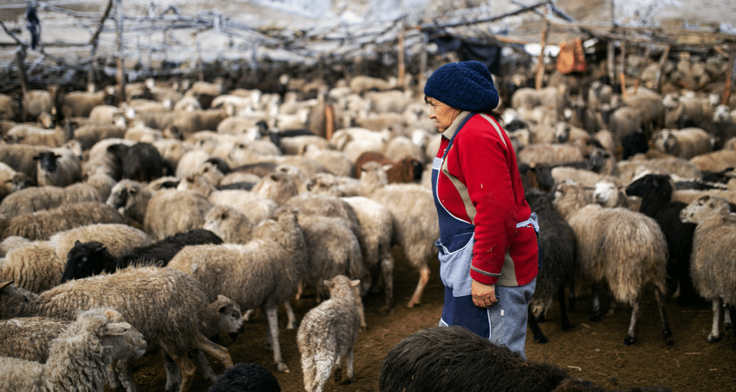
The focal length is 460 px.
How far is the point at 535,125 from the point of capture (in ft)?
44.6

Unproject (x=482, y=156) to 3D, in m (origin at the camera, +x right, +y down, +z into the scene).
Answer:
(0.51, -0.18, 2.05)

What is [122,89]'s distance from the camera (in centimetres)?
1455

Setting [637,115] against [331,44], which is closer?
[637,115]

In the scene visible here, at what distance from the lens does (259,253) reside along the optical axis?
4.43 meters

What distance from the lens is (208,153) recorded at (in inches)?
397

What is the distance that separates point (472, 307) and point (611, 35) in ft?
63.3

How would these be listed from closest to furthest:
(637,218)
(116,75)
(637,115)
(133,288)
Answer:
1. (133,288)
2. (637,218)
3. (637,115)
4. (116,75)

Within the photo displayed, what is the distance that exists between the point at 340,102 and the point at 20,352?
52.6 feet

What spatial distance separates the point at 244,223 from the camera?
5.33 m

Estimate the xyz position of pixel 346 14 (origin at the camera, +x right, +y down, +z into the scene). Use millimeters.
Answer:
(-2455, -20579, 52250)

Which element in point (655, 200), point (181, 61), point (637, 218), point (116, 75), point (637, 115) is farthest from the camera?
point (181, 61)

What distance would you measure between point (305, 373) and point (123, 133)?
1071cm

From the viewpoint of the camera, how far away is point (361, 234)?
5.84 m

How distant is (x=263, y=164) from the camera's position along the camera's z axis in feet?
28.7

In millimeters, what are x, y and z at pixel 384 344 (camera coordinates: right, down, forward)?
(167, 1529, 4766)

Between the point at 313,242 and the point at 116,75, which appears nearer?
the point at 313,242

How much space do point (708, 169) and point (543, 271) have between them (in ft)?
24.3

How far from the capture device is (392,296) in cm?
589

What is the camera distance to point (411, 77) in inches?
926

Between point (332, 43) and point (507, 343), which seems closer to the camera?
point (507, 343)

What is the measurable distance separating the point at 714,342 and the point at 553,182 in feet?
11.8

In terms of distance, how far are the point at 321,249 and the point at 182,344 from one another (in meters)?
1.87
